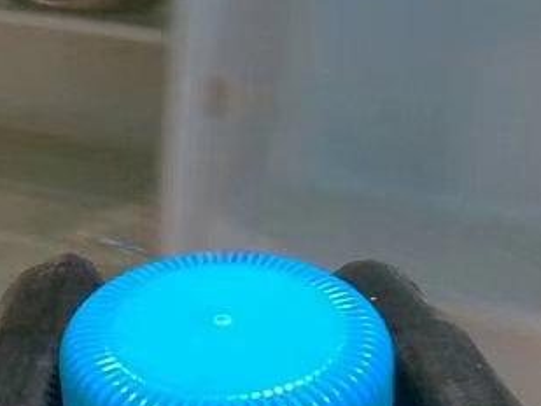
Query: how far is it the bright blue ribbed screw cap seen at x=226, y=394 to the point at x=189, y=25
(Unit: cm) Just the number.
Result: 20.8
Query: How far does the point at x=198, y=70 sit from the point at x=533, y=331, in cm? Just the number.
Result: 14.5
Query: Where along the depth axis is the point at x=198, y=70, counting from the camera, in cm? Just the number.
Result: 26.0
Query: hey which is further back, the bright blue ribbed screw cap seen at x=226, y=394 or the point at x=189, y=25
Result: point at x=189, y=25
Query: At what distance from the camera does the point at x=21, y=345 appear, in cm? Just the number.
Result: 6.7
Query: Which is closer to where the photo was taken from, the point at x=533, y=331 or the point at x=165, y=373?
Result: point at x=165, y=373
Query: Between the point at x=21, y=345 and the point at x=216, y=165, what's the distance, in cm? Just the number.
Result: 21.3
